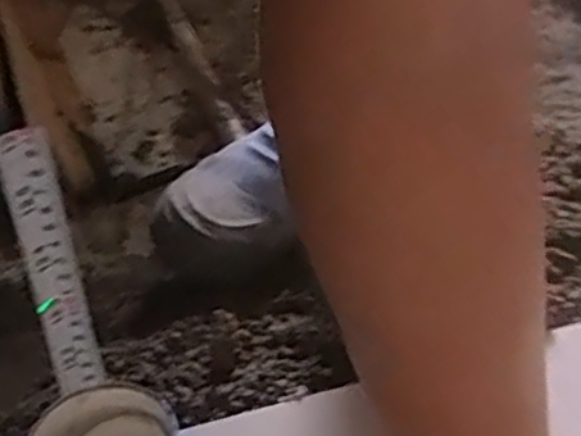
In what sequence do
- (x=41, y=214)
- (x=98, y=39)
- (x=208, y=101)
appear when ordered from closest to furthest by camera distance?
(x=41, y=214) < (x=208, y=101) < (x=98, y=39)

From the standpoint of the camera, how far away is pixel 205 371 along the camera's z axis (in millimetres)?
505

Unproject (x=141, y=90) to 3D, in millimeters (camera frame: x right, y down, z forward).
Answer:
(-173, -148, 933)

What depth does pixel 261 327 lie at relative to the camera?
0.536 meters

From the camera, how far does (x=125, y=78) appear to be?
0.957 m

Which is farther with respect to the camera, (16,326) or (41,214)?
(16,326)

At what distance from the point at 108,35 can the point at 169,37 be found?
0.305ft

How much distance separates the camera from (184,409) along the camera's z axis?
0.475 m

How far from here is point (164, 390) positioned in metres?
0.491

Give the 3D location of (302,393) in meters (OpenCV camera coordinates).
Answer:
(0.007, 0.104, 0.482)

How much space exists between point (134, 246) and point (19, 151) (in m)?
0.359

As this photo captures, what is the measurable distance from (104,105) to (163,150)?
13.1 cm

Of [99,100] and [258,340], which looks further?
[99,100]

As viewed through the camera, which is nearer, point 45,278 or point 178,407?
point 45,278

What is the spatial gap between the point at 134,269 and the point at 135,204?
94 millimetres

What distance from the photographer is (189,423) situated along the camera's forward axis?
1.532 ft

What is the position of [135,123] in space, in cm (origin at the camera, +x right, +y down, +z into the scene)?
(-16.9, -10.2, 87.3)

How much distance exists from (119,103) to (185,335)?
1.482 feet

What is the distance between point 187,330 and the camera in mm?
538

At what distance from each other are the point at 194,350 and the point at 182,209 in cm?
12.2

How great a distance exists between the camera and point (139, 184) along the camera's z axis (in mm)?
769

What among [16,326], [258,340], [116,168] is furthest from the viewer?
[116,168]

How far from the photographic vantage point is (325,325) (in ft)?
1.745
